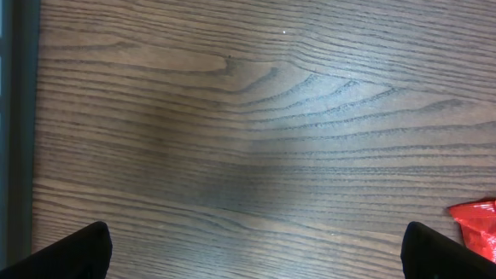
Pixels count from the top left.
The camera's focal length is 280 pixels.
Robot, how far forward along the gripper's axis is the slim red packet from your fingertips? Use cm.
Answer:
10.7 cm
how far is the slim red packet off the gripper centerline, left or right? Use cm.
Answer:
right by 20.1 cm
